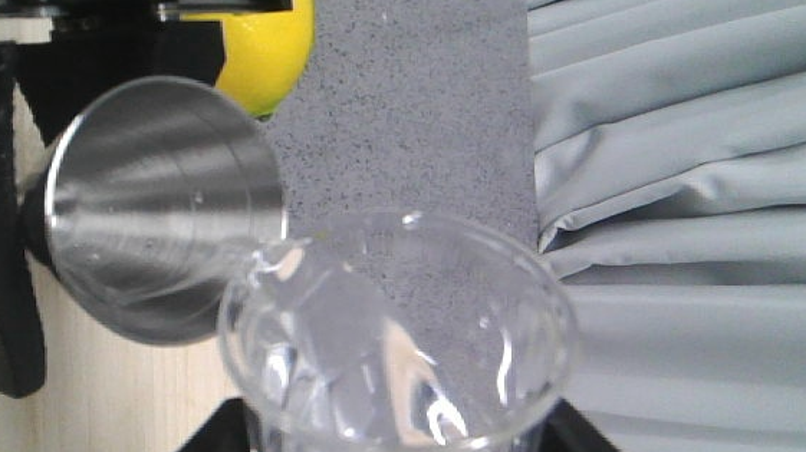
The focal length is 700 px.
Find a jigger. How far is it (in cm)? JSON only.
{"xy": [160, 187], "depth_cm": 13.2}
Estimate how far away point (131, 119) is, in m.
0.118
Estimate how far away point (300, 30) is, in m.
0.260
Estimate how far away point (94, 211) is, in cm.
12.8
